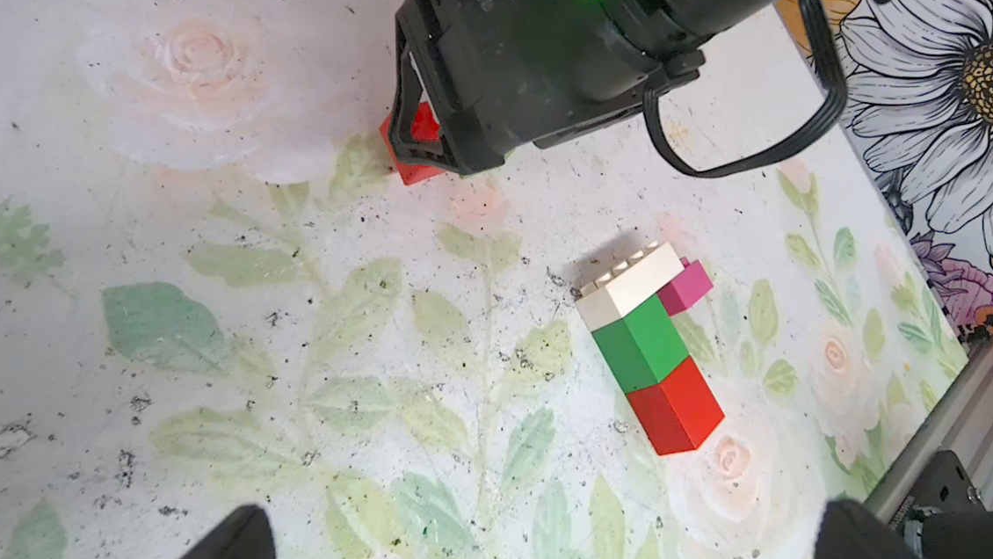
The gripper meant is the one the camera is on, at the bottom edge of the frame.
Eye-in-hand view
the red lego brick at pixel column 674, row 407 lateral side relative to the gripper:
Right.
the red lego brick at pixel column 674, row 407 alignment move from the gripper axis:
3 inches to the right and 6 inches down.
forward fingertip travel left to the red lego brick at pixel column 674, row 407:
7 inches.
